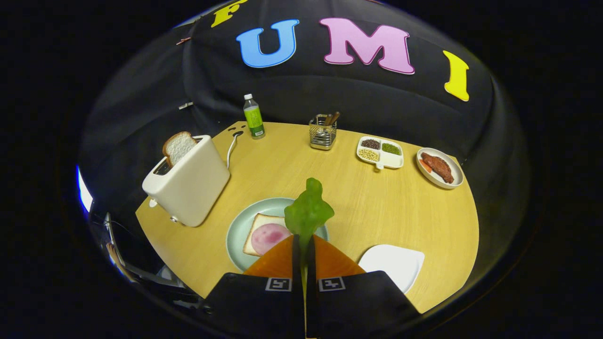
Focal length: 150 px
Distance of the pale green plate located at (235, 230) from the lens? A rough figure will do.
Roughly 28 cm
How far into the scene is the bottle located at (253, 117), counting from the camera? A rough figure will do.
Roughly 54 cm
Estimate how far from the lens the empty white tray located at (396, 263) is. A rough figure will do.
Roughly 21 cm
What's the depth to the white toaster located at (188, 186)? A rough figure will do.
Roughly 27 cm
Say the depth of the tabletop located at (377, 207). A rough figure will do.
Roughly 33 cm
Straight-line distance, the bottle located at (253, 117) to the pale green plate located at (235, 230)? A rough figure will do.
Roughly 48 cm
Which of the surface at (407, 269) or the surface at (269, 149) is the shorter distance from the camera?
The surface at (407, 269)
